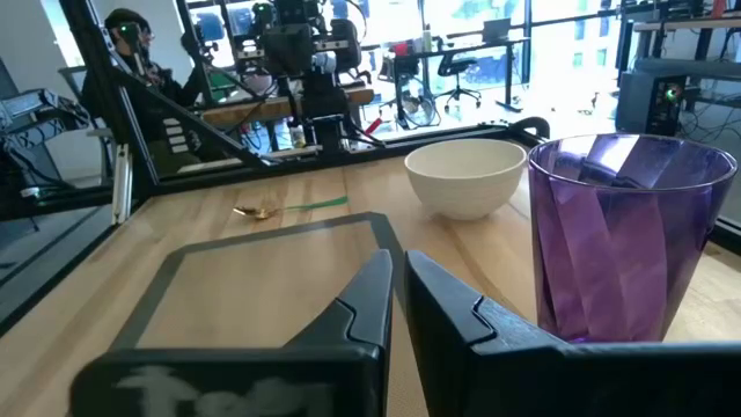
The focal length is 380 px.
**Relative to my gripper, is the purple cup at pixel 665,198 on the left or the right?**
right

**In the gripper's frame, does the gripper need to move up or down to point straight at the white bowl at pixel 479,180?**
down

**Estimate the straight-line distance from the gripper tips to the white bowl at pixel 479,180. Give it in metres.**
0.343

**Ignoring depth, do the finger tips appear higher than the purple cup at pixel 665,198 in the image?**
no

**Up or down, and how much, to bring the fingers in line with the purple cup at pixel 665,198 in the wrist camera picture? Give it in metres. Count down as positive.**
-0.004

